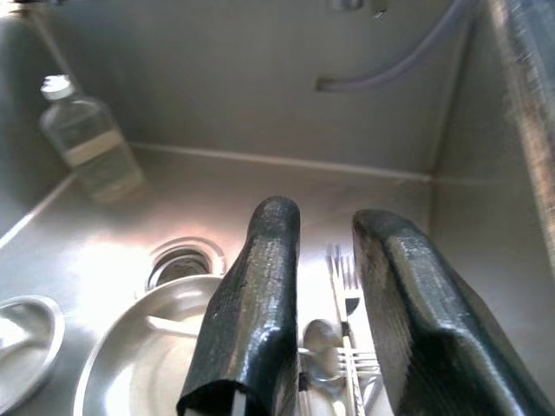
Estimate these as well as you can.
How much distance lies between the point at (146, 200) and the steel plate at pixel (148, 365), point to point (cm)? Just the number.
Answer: 24.6
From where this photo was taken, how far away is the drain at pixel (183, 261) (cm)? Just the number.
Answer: 41.7
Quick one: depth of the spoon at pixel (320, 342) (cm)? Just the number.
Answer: 31.7
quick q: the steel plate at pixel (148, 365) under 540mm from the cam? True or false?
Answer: true
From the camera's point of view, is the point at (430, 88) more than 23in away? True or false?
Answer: false
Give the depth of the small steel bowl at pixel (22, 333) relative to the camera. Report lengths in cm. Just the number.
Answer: 35.3
